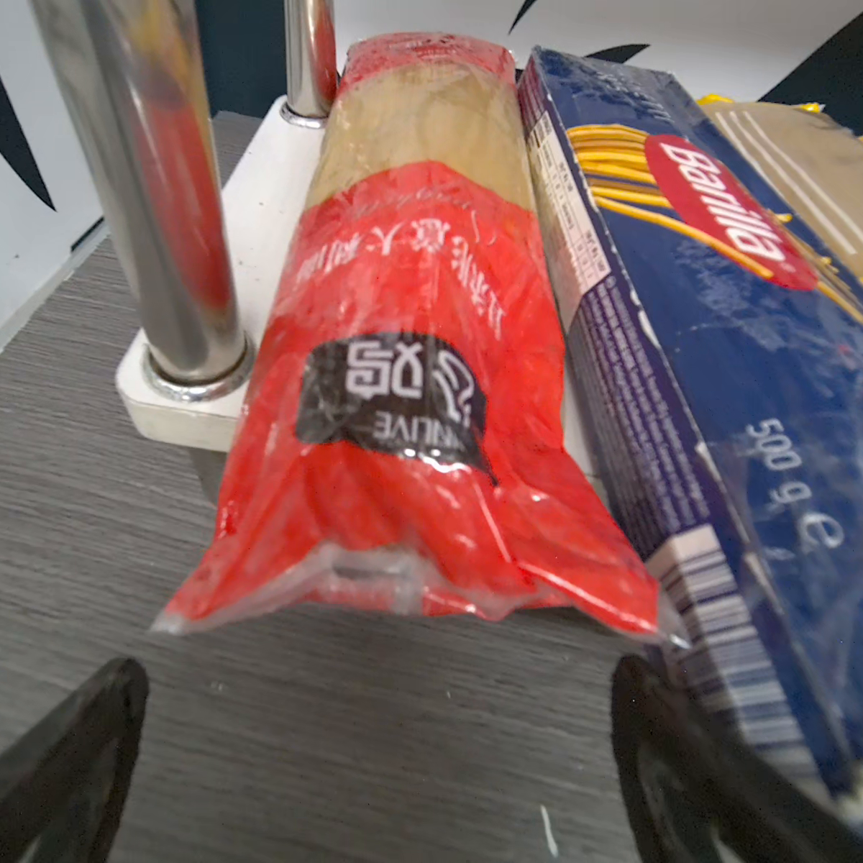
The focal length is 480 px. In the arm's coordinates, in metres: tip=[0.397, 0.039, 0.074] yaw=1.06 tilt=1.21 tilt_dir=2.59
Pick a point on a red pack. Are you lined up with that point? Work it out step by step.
Red pack: at (408, 495)
Where the gripper would land if lowered vertically: (345, 751)
Gap right in the image ≈ 0.003 m
Gap up in the image ≈ 0.017 m
Image right, in the arm's axes = (cos(yaw), sin(yaw)) = (cos(1.06), sin(1.06)) = (0.489, 0.872)
Image up, in the arm's axes = (-sin(yaw), cos(yaw)) = (-0.872, 0.489)
Move = gap right × image right + gap up × image up = 0.003 × (0.489, 0.872) + 0.017 × (-0.872, 0.489) = (-0.013, 0.011) m
Target = tip + move = (0.397, 0.039) + (-0.013, 0.011) = (0.384, 0.050) m
Distance to move = √((-0.013)² + 0.011²) = 0.017 m
Lined up (within 0.02 m)? 0.017 < 0.02, so yes
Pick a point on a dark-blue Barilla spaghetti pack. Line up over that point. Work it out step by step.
Dark-blue Barilla spaghetti pack: at (830, 505)
Where the gripper would land if lowered vertically: (345, 751)
Gap right in the image ≈ 0.070 m
Gap up in the image ≈ 0.015 m
Image right, in the arm's axes = (cos(yaw), sin(yaw)) = (cos(1.06), sin(1.06)) = (0.489, 0.872)
Image up, in the arm's axes = (-sin(yaw), cos(yaw)) = (-0.872, 0.489)
Move = gap right × image right + gap up × image up = 0.070 × (0.489, 0.872) + 0.015 × (-0.872, 0.489) = (0.021, 0.068) m
Target = tip + move = (0.397, 0.039) + (0.021, 0.068) = (0.418, 0.107) m
Distance to move = √(0.021² + 0.068²) = 0.071 m
Lined up to begin with (within 0.02 m)? 0.071 ≥ 0.02, so no
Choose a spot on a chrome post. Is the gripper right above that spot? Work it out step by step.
Chrome post: at (121, 46)
Where the gripper would land if lowered vertically: (345, 751)
Gap right in the image ≈ -0.046 m
Gap up in the image ≈ 0.066 m
Image right, in the arm's axes = (cos(yaw), sin(yaw)) = (cos(1.06), sin(1.06)) = (0.489, 0.872)
Image up, in the arm's axes = (-sin(yaw), cos(yaw)) = (-0.872, 0.489)
Move = gap right × image right + gap up × image up = -0.046 × (0.489, 0.872) + 0.066 × (-0.872, 0.489) = (-0.080, -0.008) m
Target = tip + move = (0.397, 0.039) + (-0.080, -0.008) = (0.317, 0.031) m
Distance to move = √((-0.080)² + (-0.008)²) = 0.080 m
Lined up (within 0.02 m)? 0.080 ≥ 0.02, so no
